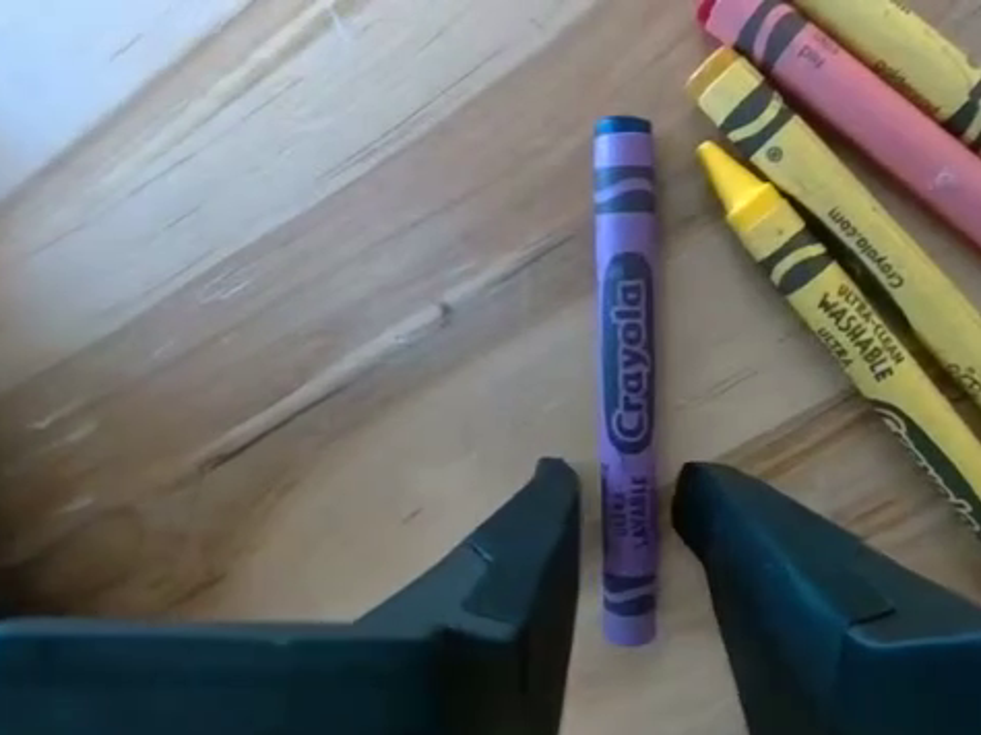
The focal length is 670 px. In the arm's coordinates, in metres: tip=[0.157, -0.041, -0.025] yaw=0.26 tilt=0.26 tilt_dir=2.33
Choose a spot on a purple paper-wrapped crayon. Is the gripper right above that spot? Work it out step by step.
Purple paper-wrapped crayon: pixel (626, 372)
Going straight down, the gripper lands at: (650, 493)
Error right in the picture ≈ -0.004 m
Error up in the picture ≈ 0.022 m
Picture right, in the arm's axes = (cos(yaw), sin(yaw)) = (cos(0.26), sin(0.26)) = (0.966, 0.257)
Picture up, in the arm's axes = (-sin(yaw), cos(yaw)) = (-0.257, 0.966)
Move = error right · picture right + error up · picture up = -0.004 · (0.966, 0.257) + 0.022 · (-0.257, 0.966) = (-0.010, 0.020) m
Goal = tip + move = (0.157, -0.041) + (-0.010, 0.020) = (0.147, -0.021) m
Distance to move = √((-0.010)² + 0.020²) = 0.022 m
Lined up (within 0.02 m)? 0.022 ≥ 0.02, so no
